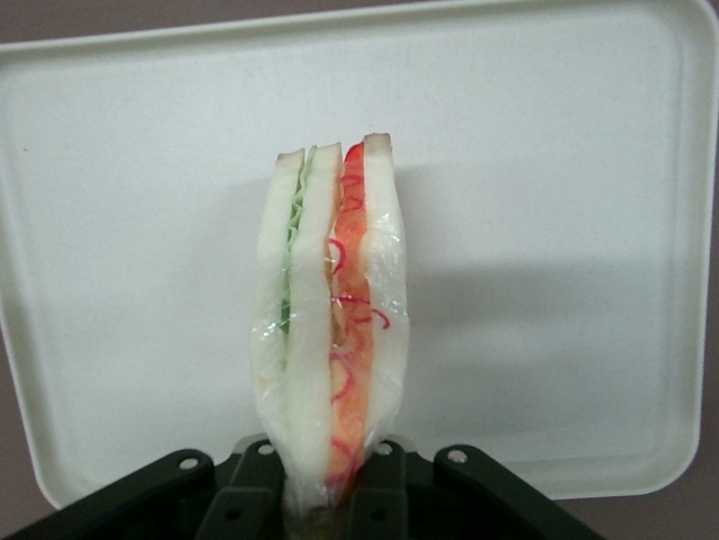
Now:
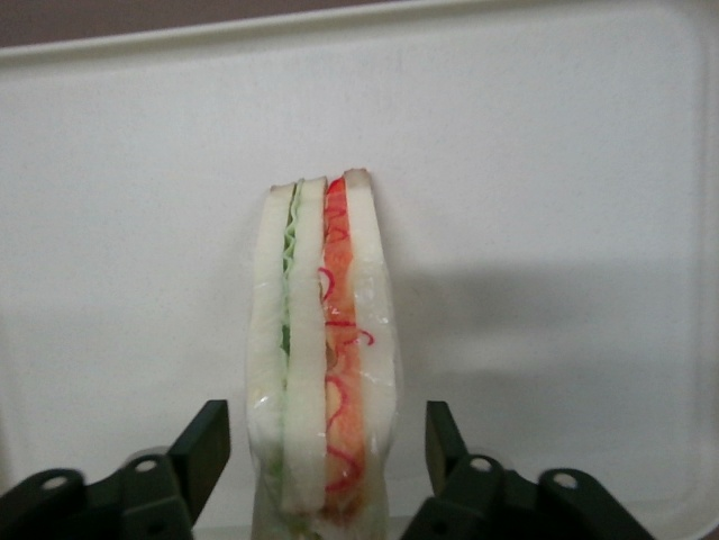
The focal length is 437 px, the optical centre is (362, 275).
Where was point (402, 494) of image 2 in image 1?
hidden
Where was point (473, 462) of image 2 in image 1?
on the gripper
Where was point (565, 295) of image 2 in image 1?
[552, 270]
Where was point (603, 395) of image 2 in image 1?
[584, 360]
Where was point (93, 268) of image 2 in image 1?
[128, 240]
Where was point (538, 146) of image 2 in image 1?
[530, 136]
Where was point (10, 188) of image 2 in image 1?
[54, 166]
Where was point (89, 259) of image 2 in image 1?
[124, 232]
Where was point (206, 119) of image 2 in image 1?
[232, 107]
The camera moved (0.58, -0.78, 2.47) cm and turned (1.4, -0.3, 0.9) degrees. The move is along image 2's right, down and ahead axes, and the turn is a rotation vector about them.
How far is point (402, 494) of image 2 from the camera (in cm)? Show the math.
Same point in image 1: hidden, so can't triangulate
Depth by eye ≈ 22.8 cm
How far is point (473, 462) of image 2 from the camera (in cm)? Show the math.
Same point in image 1: it moves with the camera, so can't triangulate
Depth by eye ≈ 11.0 cm
